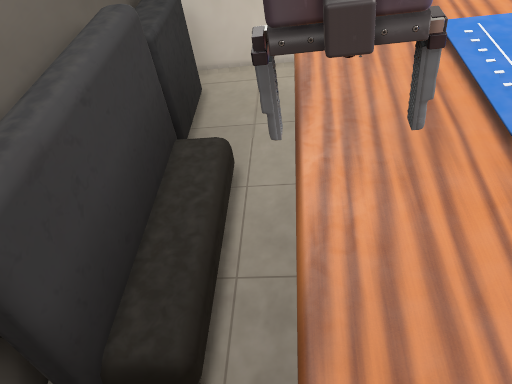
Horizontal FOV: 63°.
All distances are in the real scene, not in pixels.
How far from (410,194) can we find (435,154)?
0.10m

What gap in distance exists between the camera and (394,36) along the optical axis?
0.29 metres

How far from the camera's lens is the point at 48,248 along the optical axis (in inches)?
33.99

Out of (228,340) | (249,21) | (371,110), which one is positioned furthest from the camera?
(249,21)

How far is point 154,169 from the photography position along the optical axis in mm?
1472

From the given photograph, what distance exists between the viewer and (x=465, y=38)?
82.6 centimetres

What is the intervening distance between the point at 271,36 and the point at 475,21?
0.77m

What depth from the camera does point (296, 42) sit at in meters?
0.30

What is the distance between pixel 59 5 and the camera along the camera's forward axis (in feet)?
4.48

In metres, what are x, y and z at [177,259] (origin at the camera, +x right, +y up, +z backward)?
(-0.235, -0.202, -1.252)

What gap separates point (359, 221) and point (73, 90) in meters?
0.79

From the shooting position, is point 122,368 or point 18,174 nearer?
point 18,174

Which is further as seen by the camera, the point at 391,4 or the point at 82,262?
the point at 82,262

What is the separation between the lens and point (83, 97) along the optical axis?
1029 millimetres

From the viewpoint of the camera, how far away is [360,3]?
0.26m

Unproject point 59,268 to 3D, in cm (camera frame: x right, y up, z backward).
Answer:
(-42.1, -16.4, -89.7)

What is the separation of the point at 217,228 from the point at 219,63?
56.77 inches

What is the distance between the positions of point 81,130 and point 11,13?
43.4 centimetres

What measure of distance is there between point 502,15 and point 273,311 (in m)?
0.96

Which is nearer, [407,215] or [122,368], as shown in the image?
[407,215]

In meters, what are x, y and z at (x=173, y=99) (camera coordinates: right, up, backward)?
(-0.358, 0.401, -1.816)

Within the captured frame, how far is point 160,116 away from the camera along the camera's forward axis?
155.9 cm

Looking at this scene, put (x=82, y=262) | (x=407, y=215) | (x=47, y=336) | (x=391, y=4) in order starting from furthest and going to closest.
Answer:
(x=82, y=262), (x=47, y=336), (x=407, y=215), (x=391, y=4)
